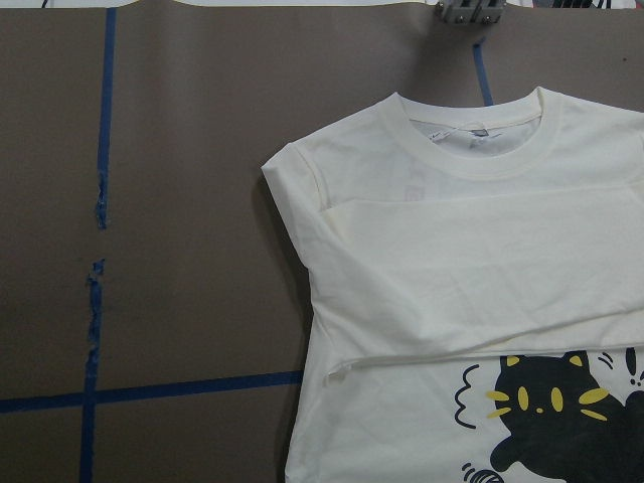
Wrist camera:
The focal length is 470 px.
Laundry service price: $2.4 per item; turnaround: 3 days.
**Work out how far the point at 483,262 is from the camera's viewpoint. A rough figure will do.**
442 mm.

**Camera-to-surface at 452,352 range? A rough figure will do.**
409 mm.

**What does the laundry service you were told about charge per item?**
The laundry service charges $2.4 per item.

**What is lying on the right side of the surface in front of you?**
It is a white shirt with a black cat printed on it.

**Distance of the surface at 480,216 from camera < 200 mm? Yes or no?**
No.

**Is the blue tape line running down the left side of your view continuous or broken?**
Broken, with a gap

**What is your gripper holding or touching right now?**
No gripper can be seen holding or touching anything.

